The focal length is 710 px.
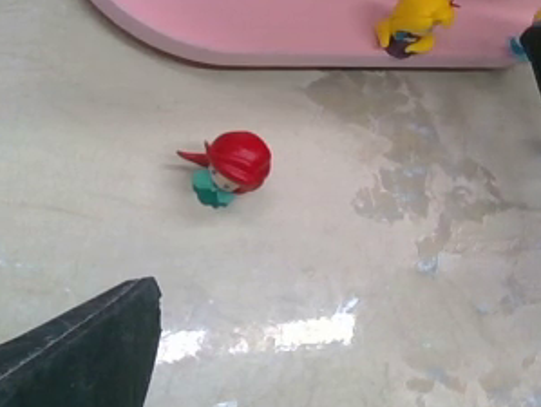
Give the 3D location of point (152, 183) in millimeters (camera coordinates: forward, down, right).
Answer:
(408, -11, -63)

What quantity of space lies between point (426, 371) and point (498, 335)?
0.211 feet

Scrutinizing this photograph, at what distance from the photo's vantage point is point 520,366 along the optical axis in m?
0.45

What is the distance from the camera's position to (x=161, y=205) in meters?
0.41

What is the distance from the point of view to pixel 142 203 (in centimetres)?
40.2

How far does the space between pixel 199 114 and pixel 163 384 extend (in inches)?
6.24

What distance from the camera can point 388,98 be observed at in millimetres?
497

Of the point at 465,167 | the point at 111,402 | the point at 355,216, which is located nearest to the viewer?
the point at 111,402

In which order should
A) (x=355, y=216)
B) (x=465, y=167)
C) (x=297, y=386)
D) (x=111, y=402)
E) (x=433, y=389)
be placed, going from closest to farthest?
(x=111, y=402)
(x=297, y=386)
(x=433, y=389)
(x=355, y=216)
(x=465, y=167)

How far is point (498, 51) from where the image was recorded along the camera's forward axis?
0.52m

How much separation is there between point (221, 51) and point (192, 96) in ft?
0.11

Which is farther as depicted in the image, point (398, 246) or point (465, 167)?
point (465, 167)

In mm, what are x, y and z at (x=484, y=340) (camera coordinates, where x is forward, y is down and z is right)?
(448, 90, 139)

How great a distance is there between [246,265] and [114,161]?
9.2 cm

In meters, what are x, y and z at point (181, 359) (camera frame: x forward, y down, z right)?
(0.377, 0.079, -0.044)

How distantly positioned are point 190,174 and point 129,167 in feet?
0.11

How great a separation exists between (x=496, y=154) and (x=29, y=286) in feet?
1.09

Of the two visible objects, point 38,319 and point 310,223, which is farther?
point 310,223

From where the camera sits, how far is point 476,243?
0.47 metres

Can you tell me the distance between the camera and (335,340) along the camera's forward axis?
41.1 cm

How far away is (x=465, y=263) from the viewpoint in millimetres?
466

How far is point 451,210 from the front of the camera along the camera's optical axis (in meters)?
0.48

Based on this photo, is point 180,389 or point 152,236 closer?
point 180,389
